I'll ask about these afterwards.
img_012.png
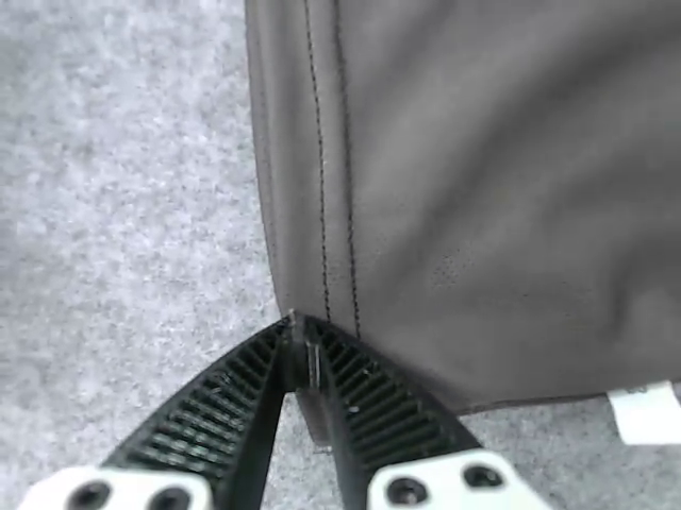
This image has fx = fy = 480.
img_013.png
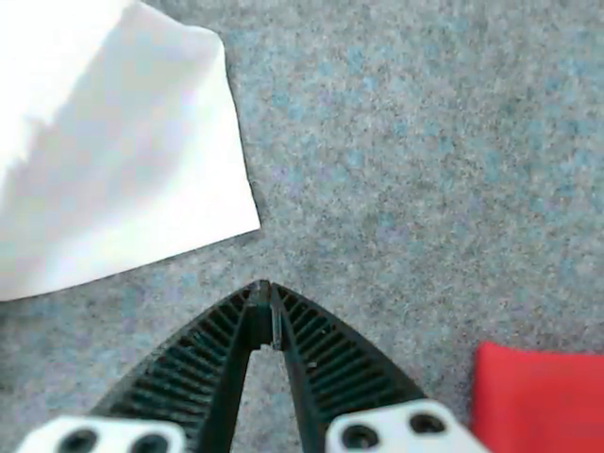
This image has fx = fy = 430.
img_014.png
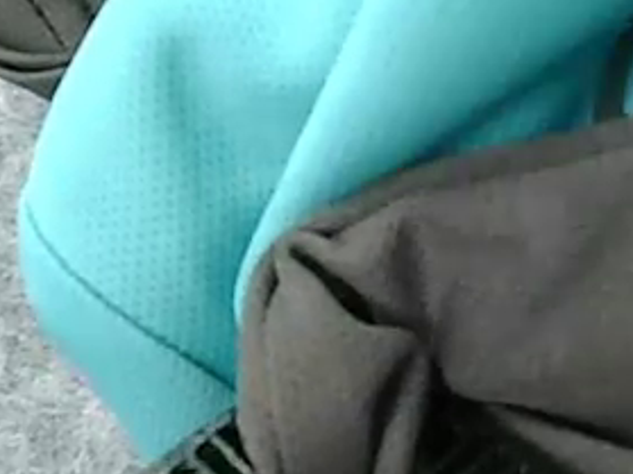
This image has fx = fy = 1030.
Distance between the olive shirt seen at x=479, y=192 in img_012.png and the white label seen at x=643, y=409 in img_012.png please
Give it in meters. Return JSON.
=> {"estimate_m": 0.075}
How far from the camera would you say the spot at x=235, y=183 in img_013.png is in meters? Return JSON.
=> {"estimate_m": 0.142}
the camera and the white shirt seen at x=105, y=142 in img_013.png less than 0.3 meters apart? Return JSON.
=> {"estimate": true}
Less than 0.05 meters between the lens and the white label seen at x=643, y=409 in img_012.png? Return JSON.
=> {"estimate": false}
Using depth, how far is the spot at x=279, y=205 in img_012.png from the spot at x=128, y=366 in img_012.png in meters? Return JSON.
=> {"estimate_m": 0.062}
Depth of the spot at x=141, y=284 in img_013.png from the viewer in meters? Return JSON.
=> {"estimate_m": 0.144}
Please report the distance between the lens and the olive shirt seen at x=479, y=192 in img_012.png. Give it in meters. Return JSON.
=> {"estimate_m": 0.115}
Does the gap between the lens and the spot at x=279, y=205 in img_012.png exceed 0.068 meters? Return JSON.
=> {"estimate": true}
